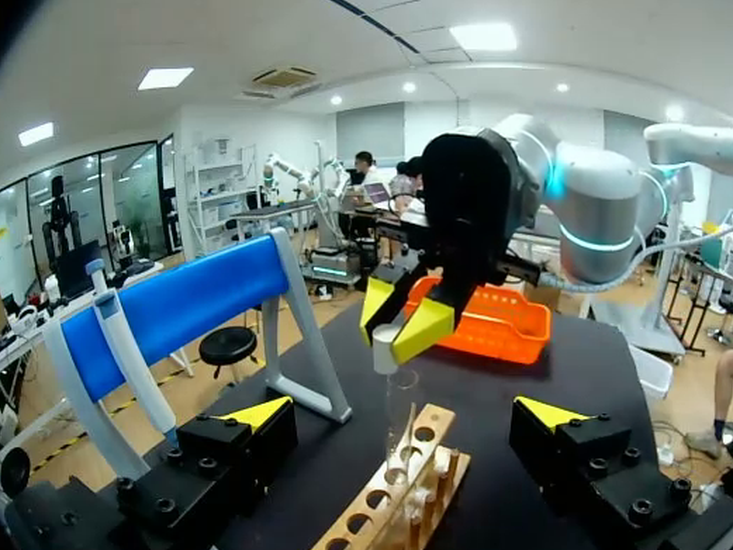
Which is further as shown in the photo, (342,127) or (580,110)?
(342,127)

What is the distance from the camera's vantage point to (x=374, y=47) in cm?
269.2

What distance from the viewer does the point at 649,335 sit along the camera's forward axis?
1.438 metres

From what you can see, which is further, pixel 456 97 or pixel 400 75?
pixel 456 97

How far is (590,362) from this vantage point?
1.481ft

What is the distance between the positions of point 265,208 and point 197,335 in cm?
345.5

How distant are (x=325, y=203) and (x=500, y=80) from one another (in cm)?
308.5

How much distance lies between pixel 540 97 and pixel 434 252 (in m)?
5.271

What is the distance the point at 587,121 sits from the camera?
3478 mm

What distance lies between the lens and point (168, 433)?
0.182 meters

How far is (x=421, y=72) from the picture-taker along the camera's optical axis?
10.787ft

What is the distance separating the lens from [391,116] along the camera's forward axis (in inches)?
211.98

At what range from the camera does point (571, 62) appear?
218.6 cm

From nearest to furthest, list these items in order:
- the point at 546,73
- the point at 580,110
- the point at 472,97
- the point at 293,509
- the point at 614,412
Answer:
the point at 293,509 < the point at 614,412 < the point at 546,73 < the point at 580,110 < the point at 472,97

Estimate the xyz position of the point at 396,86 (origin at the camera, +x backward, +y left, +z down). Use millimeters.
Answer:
(-4115, -387, -3052)

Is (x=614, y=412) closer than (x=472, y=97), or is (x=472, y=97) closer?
(x=614, y=412)

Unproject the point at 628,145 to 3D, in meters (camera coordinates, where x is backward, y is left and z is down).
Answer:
(-3.201, -4.265, -2.310)

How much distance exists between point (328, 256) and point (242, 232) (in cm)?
124.9

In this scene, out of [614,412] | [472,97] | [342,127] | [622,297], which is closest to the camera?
[614,412]

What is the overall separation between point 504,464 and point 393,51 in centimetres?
388.2

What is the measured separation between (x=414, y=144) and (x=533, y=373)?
5626 mm

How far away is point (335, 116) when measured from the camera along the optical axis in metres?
5.990

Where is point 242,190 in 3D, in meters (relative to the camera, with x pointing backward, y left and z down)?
(-4.412, 2.018, -1.367)
